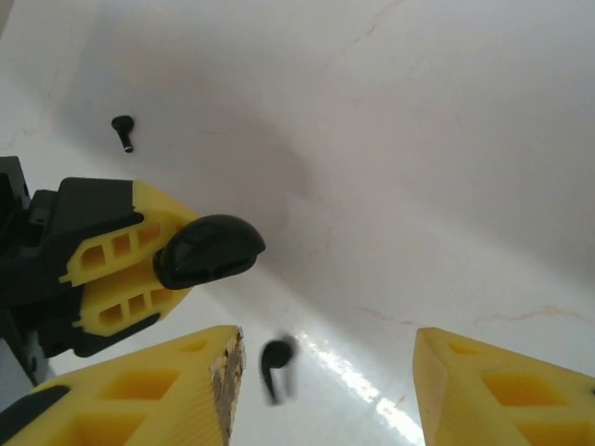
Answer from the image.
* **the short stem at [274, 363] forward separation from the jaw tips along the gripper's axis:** 3.4 inches.
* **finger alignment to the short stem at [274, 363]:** 1.1 inches to the left, 4.1 inches down.
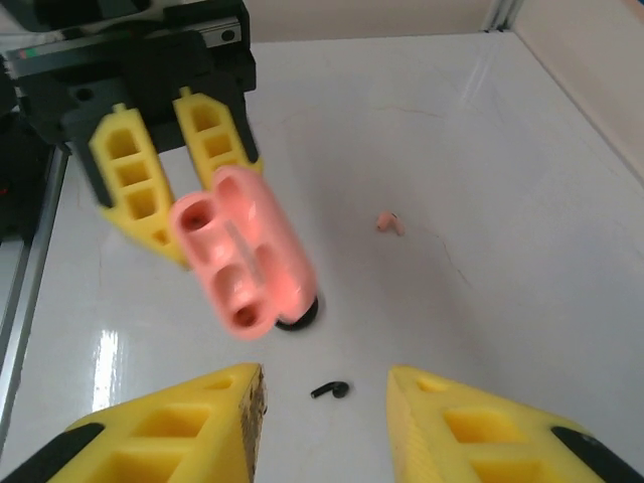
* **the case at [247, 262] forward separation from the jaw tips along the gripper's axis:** 2.2 inches.
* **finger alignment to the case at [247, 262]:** 1.1 inches to the left, 0.1 inches up.
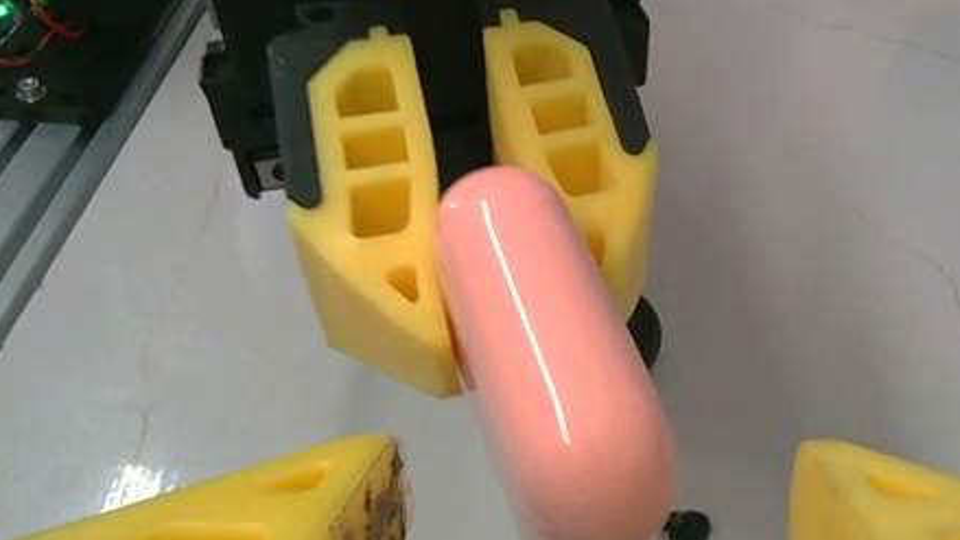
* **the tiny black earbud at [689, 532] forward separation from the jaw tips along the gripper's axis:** 5.6 inches.
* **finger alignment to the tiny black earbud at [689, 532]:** 1.3 inches to the right, 6.8 inches down.
